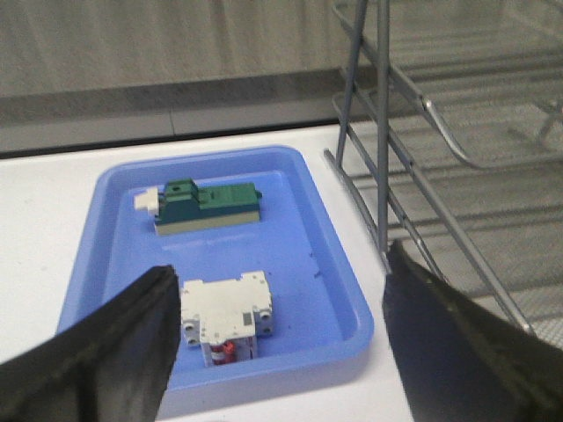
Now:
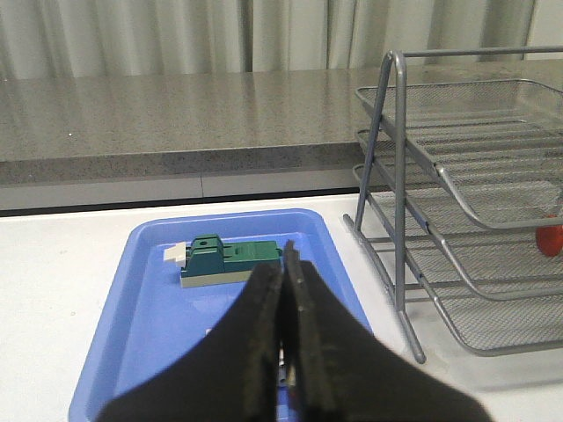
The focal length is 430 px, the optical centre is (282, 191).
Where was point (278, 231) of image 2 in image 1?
[256, 170]
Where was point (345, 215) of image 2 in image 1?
[325, 151]
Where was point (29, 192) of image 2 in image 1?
out of view
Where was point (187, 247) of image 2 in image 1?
[160, 193]
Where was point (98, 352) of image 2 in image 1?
[72, 310]
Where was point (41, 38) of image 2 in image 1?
out of view
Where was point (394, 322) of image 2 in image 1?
[375, 261]
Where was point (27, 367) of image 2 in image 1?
[1, 327]
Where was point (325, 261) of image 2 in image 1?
[305, 201]
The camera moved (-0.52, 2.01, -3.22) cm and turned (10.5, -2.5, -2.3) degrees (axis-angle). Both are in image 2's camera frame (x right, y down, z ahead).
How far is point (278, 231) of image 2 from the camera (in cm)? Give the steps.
In image 1: (256, 170)
Lens distortion: small
With the camera's turn undone = (256, 170) rotated by (-10.5, 2.5, 2.3) degrees = (274, 248)
Parallax in y = 248 - 231 = 17 px
Pixels from centre = 248 - 191 = 57 px
Depth = (focal length * move down - pixels from centre * move ahead) / parallax = (430 * 2.01 - 57 * (-3.22)) / 17 = (864.3 - (-183.54)) / 17 = 1047.84 / 17 = 61.6 cm
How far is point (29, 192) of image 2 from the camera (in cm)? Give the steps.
In image 1: out of view, so can't triangulate
Depth by eye ≈ 67.3 cm
